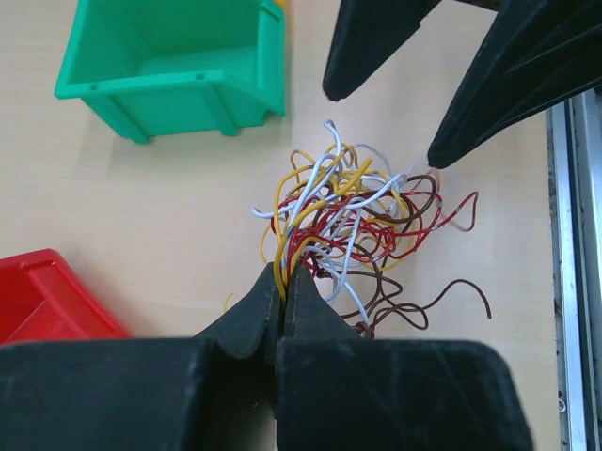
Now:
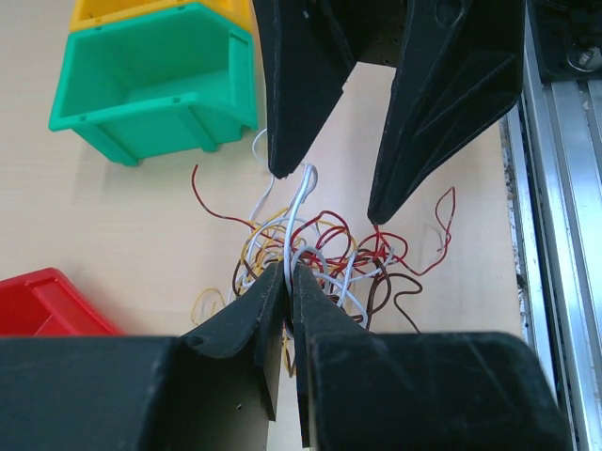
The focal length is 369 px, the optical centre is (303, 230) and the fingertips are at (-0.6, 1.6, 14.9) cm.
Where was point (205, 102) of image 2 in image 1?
[231, 82]
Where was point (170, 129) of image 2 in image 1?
[189, 107]
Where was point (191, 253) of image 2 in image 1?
[202, 243]
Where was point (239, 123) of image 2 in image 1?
[264, 107]
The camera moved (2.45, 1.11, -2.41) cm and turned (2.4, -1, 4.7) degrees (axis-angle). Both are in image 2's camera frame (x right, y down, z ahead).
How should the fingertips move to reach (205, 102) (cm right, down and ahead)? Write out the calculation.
In image 1: (231, 82)
Lens distortion: small
Corrected for the turn = (231, 82) rotated by (-2.4, 1, -4.7) degrees = (228, 106)
Parallax in x = 228 - 205 = 23 px
Pixels from centre = 228 - 303 = -75 px
Depth = (focal length · move right - pixels from centre · move ahead) / parallax = (369 · 2.45 - (-75) · (-2.41)) / 23 = (904.05 - 180.75) / 23 = 723.3 / 23 = 31.4 cm
Right of the camera = (x - centre x) · depth / focal length = (205 - 303) · 31.4 / 369 = -8.3 cm
Down from the camera = (y - centre y) · depth / focal length = (102 - 230) · 31.4 / 369 = -10.9 cm
From the fingertips = (right, down, depth) - fingertips = (-8.3, -10.9, 31.4) - (-0.6, 1.6, 14.9) = (-7.7, -12.5, 16.5) cm
Would closing now pinch that exact spot? no
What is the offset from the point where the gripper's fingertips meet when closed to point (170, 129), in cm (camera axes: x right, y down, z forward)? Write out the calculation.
In image 1: (189, 107)
Lens distortion: small
Corrected for the turn = (189, 107) rotated by (-2.4, 1, -4.7) degrees = (188, 134)
Parallax in x = 188 - 170 = 18 px
Pixels from centre = 188 - 303 = -115 px
Depth = (focal length · move right - pixels from centre · move ahead) / parallax = (369 · 2.45 - (-115) · (-2.41)) / 18 = (904.05 - 277.15) / 18 = 626.9 / 18 = 34.8 cm
Right of the camera ≈ -12.6 cm
Down from the camera ≈ -9.7 cm
From the fingertips = (right, down, depth) - fingertips = (-12.6, -9.7, 34.8) - (-0.6, 1.6, 14.9) = (-12.0, -11.3, 19.9) cm
Would closing now pinch that exact spot? no
